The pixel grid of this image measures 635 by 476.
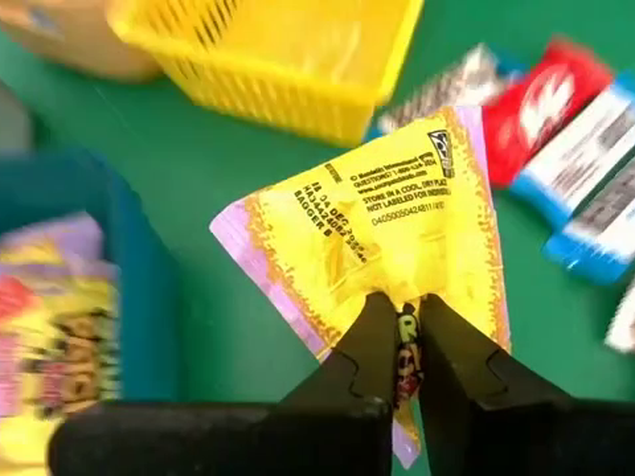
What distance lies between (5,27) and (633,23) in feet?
1.087

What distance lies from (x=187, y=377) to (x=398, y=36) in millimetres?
163

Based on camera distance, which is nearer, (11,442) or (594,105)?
(11,442)

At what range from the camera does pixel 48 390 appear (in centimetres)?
14.9

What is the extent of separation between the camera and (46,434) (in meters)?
0.146

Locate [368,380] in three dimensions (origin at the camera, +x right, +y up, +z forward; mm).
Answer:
(8, -21, 63)

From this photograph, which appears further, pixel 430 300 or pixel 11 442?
pixel 11 442

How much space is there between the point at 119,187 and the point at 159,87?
0.387ft

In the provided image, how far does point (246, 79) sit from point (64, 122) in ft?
0.373

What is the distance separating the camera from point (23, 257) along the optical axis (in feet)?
0.544

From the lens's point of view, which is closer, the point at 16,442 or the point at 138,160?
the point at 16,442

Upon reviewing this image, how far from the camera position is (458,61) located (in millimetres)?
232

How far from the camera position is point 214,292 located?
0.634ft

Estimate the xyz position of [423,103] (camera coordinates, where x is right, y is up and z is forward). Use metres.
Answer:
(0.054, 0.068, 0.213)

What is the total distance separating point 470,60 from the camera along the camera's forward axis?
0.221 m

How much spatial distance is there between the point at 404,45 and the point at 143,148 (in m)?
0.136

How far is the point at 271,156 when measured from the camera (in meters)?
0.216

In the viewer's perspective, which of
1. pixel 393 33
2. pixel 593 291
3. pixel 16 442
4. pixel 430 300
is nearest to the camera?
pixel 430 300

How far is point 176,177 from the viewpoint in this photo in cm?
21.4

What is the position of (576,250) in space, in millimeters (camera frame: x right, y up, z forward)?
(116, -6, 184)

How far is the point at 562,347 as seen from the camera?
0.177m

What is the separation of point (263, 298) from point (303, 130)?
82 millimetres

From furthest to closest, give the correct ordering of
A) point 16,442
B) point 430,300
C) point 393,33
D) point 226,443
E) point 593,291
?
point 393,33, point 593,291, point 16,442, point 430,300, point 226,443
